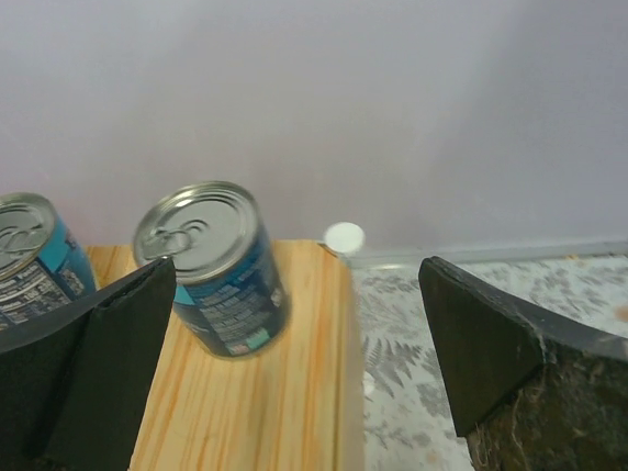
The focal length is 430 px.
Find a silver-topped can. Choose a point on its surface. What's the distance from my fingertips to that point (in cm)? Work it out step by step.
Where the fingertips would meet: at (298, 266), depth ≈ 14.9 cm
Silver-topped can: at (232, 301), depth ≈ 27.3 cm
Ahead = object depth - fingertip depth = 27.3 - 14.9 = 12.4 cm
Right of the fingertips ≈ -4.3 cm
Down from the fingertips ≈ 3.8 cm
Straight-line distance = √(ahead² + right² + down²) = √(12.4² + (-4.3)² + 3.8²) = 13.7 cm
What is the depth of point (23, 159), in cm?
68.6
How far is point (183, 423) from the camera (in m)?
0.297
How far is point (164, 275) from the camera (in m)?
0.138
